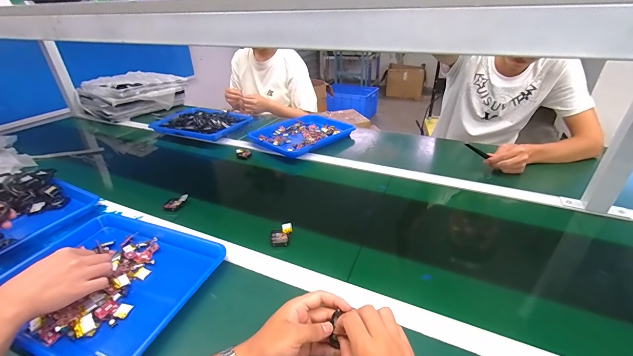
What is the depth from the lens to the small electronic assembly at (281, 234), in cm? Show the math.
Opposite edges: (285, 222), (285, 246)
Actual size parallel to the image plane ≈ 4.8 cm
Apparent size = 246 - 222 = 24 px
Focal length ≈ 290 px
Depth = focal length * actual size / apparent size = 290 * 4.8 / 24 = 58.0 cm
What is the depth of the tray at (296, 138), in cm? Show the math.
Opposite edges: (246, 135), (355, 128)
Actual size parallel to the image plane ≈ 39.7 cm
Apparent size = sqrt((355 - 246)^2 + (135 - 128)^2) = 109 px
Depth = focal length * actual size / apparent size = 290 * 39.7 / 109 = 105.6 cm
